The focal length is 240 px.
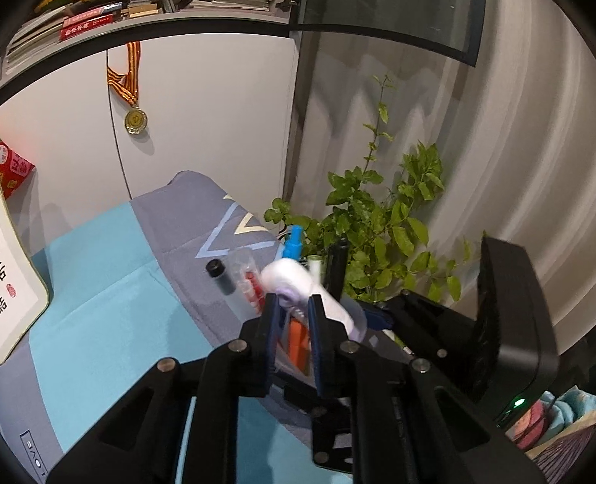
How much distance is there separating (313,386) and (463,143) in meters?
0.579

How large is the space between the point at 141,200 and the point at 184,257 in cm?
18.2

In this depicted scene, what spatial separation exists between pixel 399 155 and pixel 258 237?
458 millimetres

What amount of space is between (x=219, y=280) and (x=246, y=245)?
0.704 ft

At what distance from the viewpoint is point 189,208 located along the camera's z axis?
0.351m

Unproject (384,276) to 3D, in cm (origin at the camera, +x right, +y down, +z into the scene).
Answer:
(21.6, 8.5, 55.0)

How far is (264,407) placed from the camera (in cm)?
17.0

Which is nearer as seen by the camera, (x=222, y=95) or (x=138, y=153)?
(x=138, y=153)

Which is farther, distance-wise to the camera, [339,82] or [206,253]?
[339,82]

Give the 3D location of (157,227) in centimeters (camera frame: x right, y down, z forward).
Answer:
(-21.2, -2.2, 30.9)

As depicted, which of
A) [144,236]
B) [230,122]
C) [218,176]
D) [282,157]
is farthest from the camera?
[282,157]

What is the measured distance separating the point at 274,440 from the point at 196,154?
64.2 centimetres

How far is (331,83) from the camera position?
0.626m

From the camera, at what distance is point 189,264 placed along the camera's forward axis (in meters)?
0.273

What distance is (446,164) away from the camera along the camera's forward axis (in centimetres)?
49.9

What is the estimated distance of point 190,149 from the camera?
0.547m

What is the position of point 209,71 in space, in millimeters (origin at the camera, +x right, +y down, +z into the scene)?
(-217, -421, 433)

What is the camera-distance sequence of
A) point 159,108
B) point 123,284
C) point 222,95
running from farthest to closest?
1. point 222,95
2. point 159,108
3. point 123,284

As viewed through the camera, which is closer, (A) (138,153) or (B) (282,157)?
(A) (138,153)

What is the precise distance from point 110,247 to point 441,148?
0.754m

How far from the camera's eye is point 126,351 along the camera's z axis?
0.176 meters

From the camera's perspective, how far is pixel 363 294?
21.33 inches

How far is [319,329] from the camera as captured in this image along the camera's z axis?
0.292 feet
